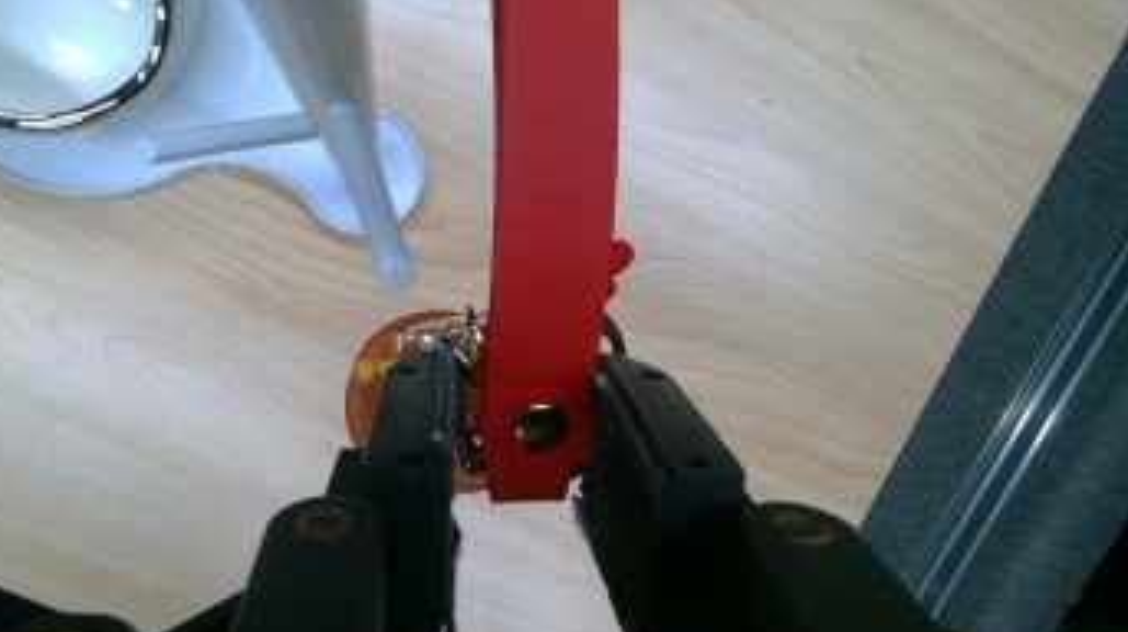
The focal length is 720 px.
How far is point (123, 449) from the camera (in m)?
0.357
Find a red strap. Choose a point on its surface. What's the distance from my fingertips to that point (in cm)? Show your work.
Where the fingertips would meet: at (519, 429), depth: about 11.2 cm
Red strap: at (554, 31), depth: about 8.3 cm
Ahead = object depth - fingertip depth = 8.3 - 11.2 = -2.9 cm
Right of the fingertips: about 0.2 cm
Down from the fingertips: about -4.8 cm
Total distance = sqrt(ahead^2 + right^2 + down^2) = sqrt((-2.9)^2 + 0.2^2 + (-4.8)^2) = 5.6 cm
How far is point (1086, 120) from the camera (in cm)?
108.4
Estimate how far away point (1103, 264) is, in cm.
111.4
